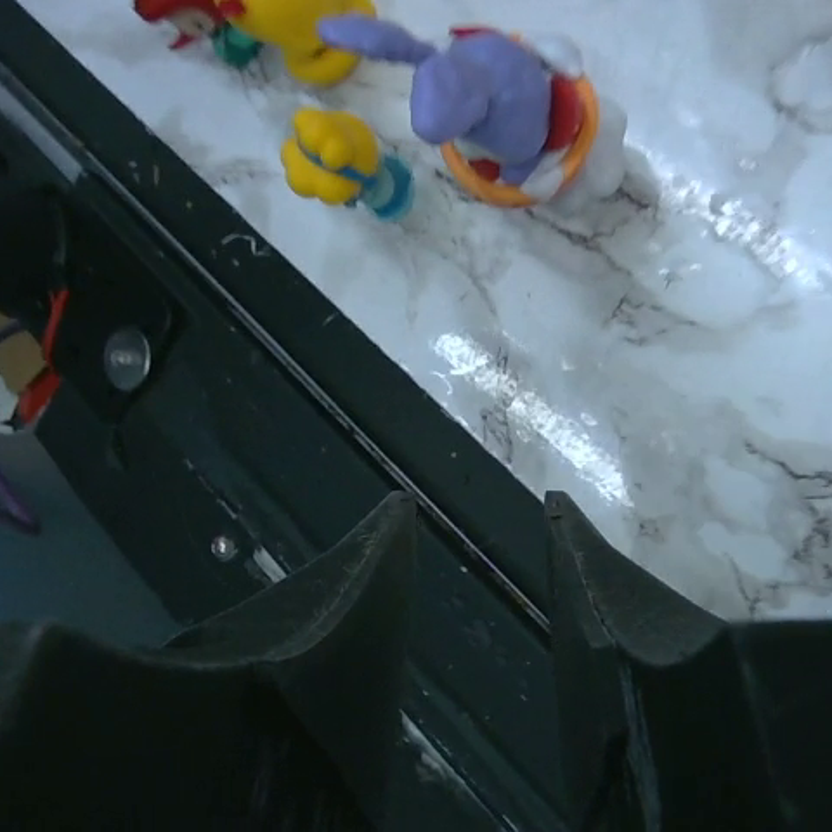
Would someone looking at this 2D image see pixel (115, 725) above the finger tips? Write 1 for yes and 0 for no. 0.
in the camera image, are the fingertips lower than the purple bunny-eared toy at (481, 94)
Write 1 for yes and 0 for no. 1.
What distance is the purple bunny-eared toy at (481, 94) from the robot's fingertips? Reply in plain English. The purple bunny-eared toy at (481, 94) lies roughly 9 cm from the fingertips.
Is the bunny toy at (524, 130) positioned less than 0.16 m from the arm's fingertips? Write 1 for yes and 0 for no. 1
